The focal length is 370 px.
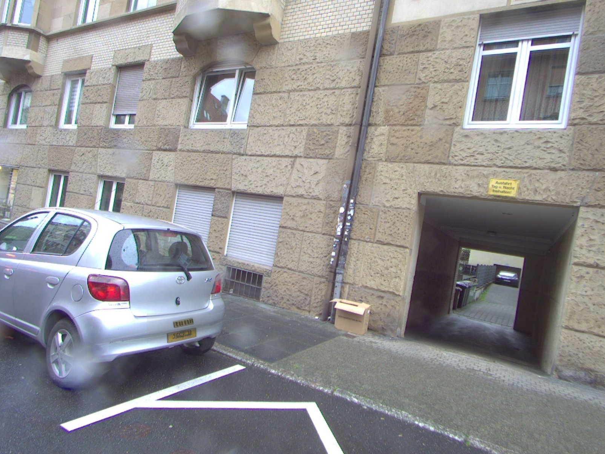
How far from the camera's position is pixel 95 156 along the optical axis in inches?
437

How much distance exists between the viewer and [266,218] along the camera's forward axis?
25.8 ft

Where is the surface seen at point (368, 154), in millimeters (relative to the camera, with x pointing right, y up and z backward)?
(1193, 1239, -6717)

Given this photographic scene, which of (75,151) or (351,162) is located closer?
(351,162)

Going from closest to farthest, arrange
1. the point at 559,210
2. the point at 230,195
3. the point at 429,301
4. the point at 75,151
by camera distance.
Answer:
the point at 559,210
the point at 230,195
the point at 429,301
the point at 75,151

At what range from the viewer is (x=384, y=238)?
20.9ft

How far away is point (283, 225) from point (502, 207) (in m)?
3.96

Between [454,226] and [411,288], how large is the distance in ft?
15.4

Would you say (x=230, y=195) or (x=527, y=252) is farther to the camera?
(x=527, y=252)

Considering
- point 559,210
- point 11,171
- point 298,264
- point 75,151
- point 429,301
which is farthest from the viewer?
point 11,171

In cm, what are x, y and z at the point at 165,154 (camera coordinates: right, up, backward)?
(-347, 176, -954)

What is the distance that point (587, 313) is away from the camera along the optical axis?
491 centimetres

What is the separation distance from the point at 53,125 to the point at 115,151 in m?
3.88

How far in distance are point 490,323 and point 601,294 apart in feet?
32.3

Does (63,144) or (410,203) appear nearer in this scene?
(410,203)

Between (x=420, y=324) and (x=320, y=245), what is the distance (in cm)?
483

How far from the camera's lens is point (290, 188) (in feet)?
24.6

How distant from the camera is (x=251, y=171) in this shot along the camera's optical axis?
26.3ft

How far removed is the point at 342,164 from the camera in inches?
274

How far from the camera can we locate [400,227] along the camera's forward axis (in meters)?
6.29

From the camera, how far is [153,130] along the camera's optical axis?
993 cm

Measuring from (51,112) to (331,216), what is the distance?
445 inches

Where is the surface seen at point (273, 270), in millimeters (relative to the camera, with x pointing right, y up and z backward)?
(-590, -846, -7486)
